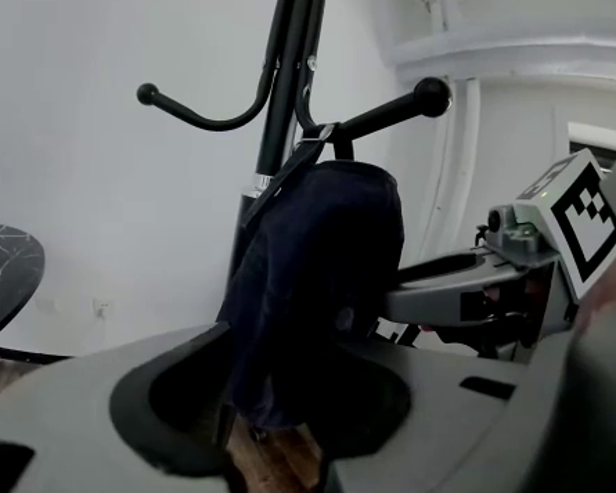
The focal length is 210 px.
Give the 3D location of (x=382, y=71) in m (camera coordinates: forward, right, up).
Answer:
(1.140, 0.571, 1.141)

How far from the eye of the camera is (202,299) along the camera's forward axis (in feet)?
2.787

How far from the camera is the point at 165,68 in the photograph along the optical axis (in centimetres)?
44.3

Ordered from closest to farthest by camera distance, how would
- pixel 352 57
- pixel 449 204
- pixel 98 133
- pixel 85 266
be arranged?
pixel 98 133, pixel 85 266, pixel 352 57, pixel 449 204

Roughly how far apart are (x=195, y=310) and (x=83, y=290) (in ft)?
1.580

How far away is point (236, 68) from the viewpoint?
23.52 inches

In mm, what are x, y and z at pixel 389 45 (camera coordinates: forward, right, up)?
(1088, 667, 1361)

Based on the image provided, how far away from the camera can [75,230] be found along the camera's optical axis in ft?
1.406

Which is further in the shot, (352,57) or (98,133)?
(352,57)

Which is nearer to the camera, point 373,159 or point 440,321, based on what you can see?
point 440,321

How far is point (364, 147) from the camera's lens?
121.0 cm

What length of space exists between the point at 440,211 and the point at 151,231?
5.102 feet

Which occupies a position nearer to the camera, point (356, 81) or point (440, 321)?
point (440, 321)

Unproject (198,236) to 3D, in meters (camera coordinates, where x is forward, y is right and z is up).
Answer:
(0.744, -0.426, 0.035)

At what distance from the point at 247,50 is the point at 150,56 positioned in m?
0.380

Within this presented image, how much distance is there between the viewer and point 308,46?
142 mm

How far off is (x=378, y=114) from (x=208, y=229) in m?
0.777

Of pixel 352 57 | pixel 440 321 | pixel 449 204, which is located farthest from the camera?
pixel 449 204

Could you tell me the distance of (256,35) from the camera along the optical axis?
588mm

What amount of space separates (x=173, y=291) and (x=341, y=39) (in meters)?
1.541

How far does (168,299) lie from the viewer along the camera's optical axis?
740 millimetres

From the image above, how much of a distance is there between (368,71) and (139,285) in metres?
1.686

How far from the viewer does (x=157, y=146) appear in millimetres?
531
